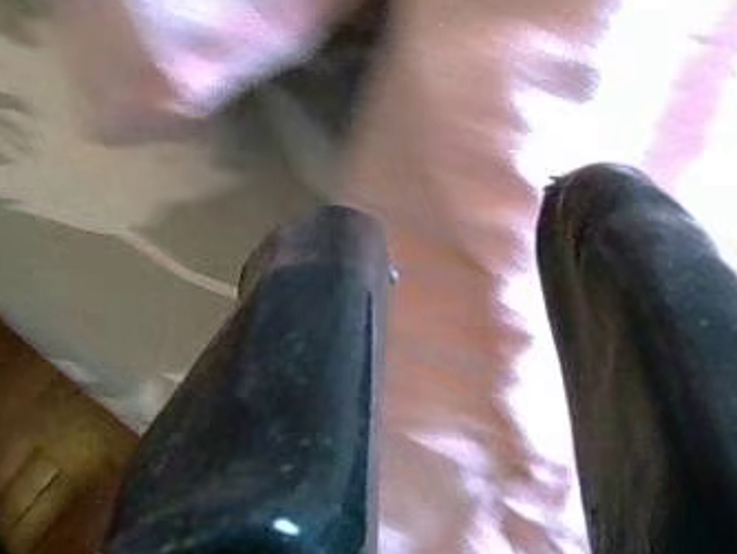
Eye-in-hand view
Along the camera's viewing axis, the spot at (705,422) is fifty-eight millimetres out.
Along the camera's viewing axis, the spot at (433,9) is one hundred fifty-nine millimetres out.
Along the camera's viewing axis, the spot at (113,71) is one hundred fifty-nine millimetres out.
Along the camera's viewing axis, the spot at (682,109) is two hundred three millimetres out.
